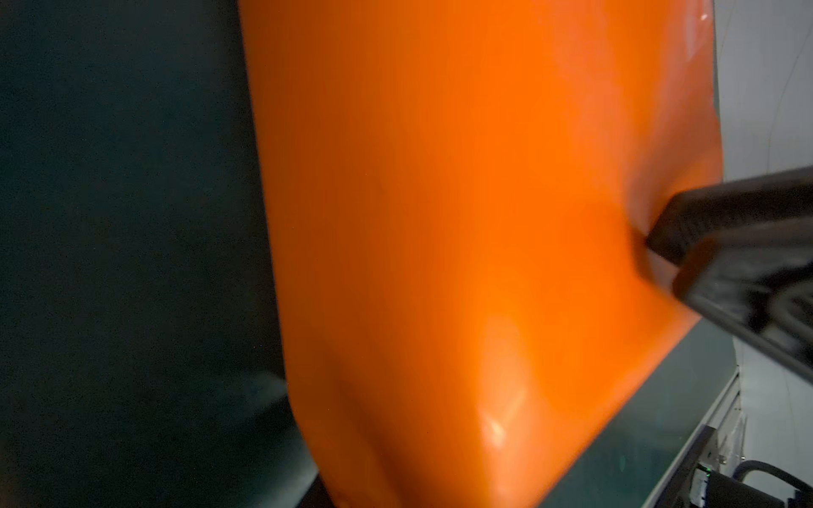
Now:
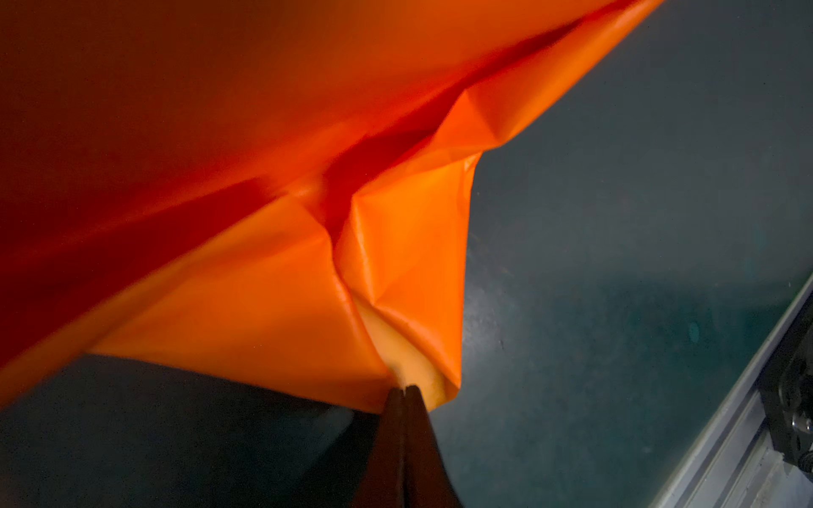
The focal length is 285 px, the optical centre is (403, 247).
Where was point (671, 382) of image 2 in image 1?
[604, 499]
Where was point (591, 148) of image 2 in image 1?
hidden
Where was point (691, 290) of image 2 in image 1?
[625, 431]
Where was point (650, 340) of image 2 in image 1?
[597, 464]
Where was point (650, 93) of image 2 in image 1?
hidden
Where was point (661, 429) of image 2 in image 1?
out of view
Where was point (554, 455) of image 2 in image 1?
out of view
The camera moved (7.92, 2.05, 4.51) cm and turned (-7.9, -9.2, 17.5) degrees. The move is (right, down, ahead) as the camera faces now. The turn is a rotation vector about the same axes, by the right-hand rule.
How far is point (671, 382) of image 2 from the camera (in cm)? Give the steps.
In image 1: (604, 499)
Lens distortion: small, but non-square pixels can throw off triangulation
Depth by eye ≈ 15.9 cm
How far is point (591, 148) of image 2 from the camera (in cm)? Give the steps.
In image 1: hidden, so can't triangulate
Depth by eye ≈ 13.8 cm
